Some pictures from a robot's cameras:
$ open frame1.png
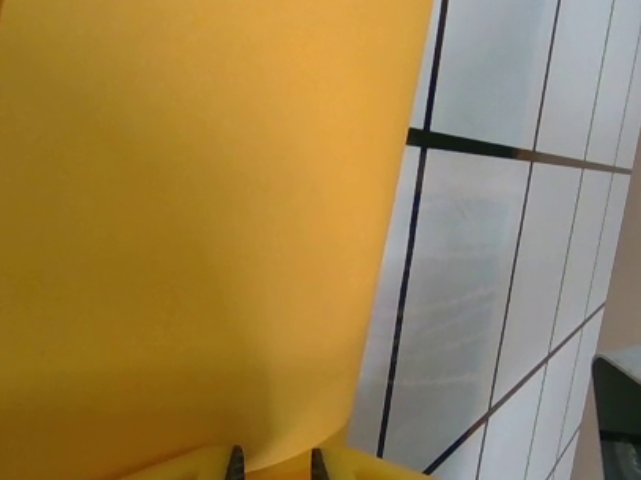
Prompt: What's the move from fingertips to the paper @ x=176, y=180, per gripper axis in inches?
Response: 0.5 inches to the left / 1.7 inches up / 0.3 inches forward

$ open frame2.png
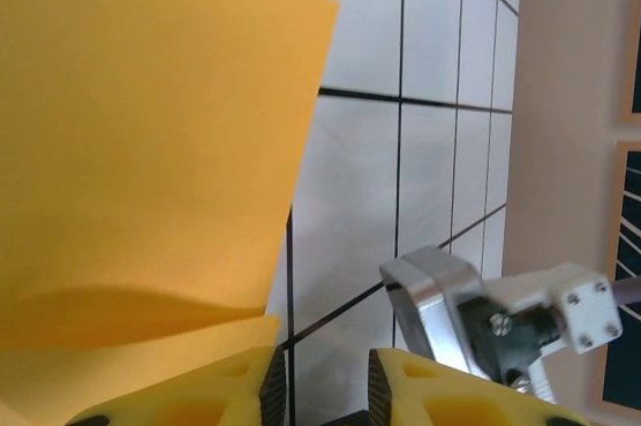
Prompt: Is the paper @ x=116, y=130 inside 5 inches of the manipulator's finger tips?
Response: yep

